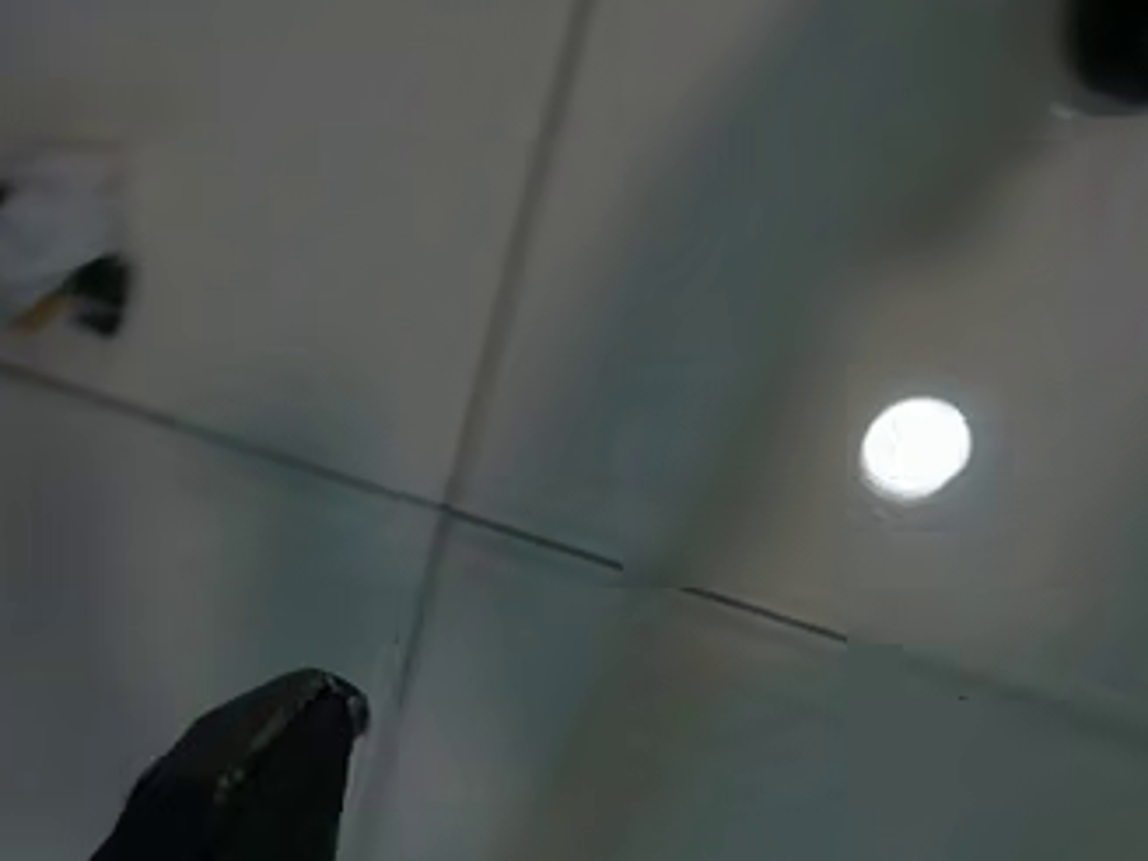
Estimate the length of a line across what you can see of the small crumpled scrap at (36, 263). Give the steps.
Actual span: about 8.3 cm
Opposite edges: (32, 329), (45, 151)
Span in the image = sqrt((45 - 32)^2 + (329 - 151)^2) = 178 px
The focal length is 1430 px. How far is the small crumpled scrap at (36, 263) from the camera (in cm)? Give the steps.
Distance from the camera = focal length * actual span / span in the image = 1430 * 8.3 / 178 = 66.7 cm
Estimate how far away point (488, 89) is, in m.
0.57
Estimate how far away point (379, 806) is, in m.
0.73
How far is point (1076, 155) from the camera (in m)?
0.56
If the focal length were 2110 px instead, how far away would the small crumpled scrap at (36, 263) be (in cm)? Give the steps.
Distance from the camera = focal length * actual span / span in the image = 2110 * 8.3 / 178 = 98.4 cm
